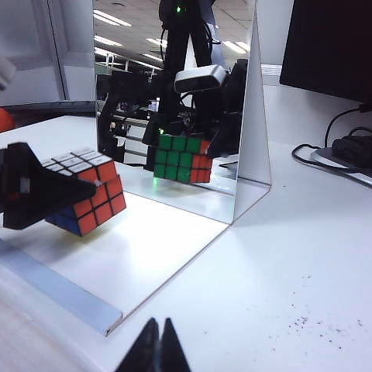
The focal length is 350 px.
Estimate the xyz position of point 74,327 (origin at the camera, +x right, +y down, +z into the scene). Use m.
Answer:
(-0.076, 0.097, 0.244)

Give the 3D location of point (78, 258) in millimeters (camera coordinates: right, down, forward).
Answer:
(-94, 64, 313)

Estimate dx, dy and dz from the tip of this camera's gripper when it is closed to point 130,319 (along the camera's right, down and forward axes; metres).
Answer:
(-0.032, 0.057, 0.154)

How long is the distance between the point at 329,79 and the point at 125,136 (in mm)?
296

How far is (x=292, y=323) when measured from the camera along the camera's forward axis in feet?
0.79

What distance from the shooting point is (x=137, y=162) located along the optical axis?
0.44 m

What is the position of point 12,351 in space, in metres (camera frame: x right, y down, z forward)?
(-0.112, 0.107, 0.230)

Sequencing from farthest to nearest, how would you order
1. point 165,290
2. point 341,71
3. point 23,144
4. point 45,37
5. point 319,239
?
point 45,37 > point 341,71 > point 319,239 > point 165,290 > point 23,144

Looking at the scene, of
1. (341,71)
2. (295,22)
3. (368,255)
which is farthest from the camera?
(295,22)

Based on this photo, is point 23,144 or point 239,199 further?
point 239,199

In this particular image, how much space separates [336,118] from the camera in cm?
55.7

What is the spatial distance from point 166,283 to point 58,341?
8.6cm

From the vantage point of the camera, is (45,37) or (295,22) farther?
(45,37)

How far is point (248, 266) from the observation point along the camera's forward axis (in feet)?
0.97

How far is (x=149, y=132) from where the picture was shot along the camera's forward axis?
417 millimetres

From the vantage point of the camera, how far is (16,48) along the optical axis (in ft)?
2.77

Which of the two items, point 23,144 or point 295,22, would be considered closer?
point 23,144

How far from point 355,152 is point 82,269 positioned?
0.35 metres

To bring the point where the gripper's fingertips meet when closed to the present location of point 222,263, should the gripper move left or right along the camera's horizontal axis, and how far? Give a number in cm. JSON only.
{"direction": "right", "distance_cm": 3.8}

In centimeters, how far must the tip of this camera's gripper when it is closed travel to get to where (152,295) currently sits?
18.0

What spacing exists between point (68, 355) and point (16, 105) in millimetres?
721

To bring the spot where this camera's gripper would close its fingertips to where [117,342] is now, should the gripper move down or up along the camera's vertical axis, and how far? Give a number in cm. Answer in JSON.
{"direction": "down", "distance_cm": 6.5}

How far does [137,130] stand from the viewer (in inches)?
16.53

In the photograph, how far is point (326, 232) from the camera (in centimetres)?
33.5

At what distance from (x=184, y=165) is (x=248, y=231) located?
0.12 metres

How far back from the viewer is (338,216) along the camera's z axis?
36.0 cm

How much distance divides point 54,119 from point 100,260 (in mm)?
521
